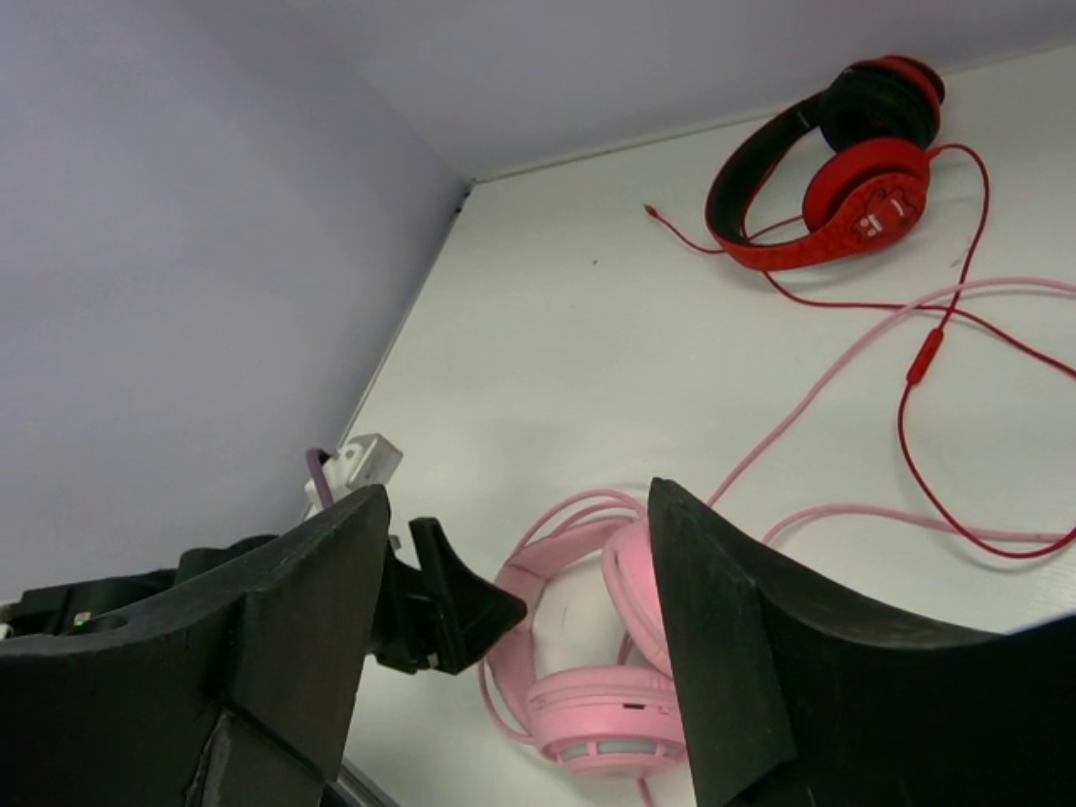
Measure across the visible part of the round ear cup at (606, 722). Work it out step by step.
Real span ≈ 5.7 cm
Opposite edges: (606, 666), (606, 770)
Span in pixels = 770 − 666 = 104 px
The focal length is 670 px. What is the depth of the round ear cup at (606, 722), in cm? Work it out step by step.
Distance from the camera = focal length × real span / span in pixels = 670 × 5.7 / 104 = 36.7 cm
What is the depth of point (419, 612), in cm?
42.0
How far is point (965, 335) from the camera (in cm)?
43.0
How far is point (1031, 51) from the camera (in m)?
0.51
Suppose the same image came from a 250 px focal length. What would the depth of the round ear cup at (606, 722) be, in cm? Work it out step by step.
Distance from the camera = focal length × real span / span in pixels = 250 × 5.7 / 104 = 13.7 cm
